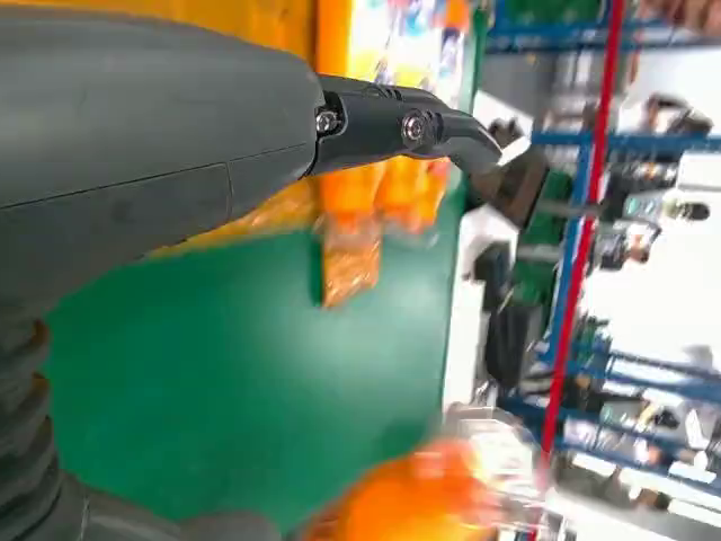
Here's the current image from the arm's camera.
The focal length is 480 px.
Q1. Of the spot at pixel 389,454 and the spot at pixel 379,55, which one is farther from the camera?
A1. the spot at pixel 389,454

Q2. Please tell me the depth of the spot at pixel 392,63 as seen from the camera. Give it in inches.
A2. ~17.7in

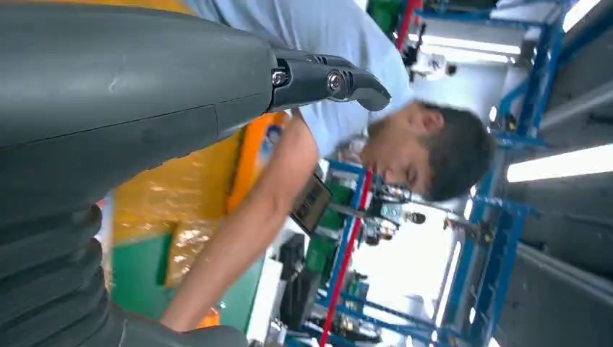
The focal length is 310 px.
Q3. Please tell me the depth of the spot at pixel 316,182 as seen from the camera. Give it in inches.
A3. ~41.4in

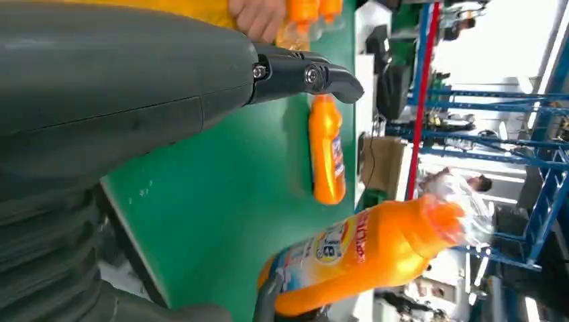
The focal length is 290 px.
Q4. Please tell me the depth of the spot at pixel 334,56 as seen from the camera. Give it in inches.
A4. ~27.7in

